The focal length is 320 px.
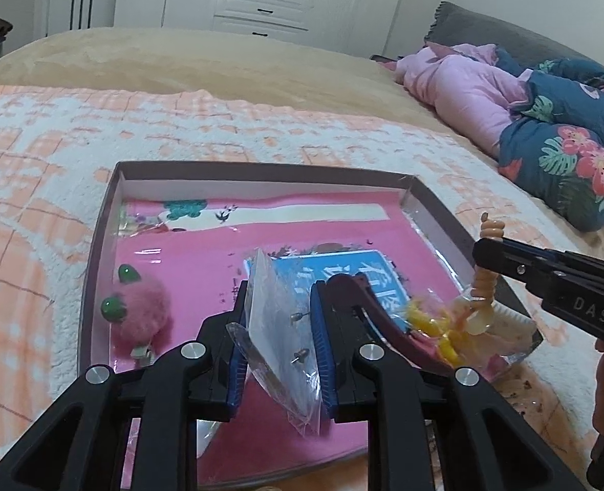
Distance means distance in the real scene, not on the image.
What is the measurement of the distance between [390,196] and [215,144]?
0.207m

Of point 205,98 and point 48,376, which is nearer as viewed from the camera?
point 48,376

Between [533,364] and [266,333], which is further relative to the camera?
[533,364]

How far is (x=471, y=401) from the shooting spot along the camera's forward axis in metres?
0.057

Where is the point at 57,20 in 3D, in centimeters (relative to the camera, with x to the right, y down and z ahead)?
(-223.7, -202.0, 165.2)

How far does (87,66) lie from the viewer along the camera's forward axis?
488mm

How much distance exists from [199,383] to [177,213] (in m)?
0.200

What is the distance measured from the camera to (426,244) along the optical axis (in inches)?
12.19

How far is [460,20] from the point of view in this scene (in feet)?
4.799

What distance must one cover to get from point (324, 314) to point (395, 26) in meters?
3.096

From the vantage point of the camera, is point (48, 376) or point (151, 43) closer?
point (48, 376)

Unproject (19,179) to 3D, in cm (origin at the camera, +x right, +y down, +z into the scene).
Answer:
(-26.7, -5.5, 20.5)

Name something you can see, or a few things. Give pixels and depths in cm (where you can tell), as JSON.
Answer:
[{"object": "pink fuzzy strawberry clip", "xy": [138, 315], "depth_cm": 14.4}, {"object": "shallow brown box", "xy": [261, 170], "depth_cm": 26.7}, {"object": "orange spiral hair tie", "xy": [483, 283]}]

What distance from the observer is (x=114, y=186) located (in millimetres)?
201

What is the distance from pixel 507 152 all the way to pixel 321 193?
584 mm

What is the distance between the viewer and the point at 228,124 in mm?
383

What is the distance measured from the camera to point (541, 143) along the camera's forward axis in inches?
21.26

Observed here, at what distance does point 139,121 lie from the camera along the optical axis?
33.7cm
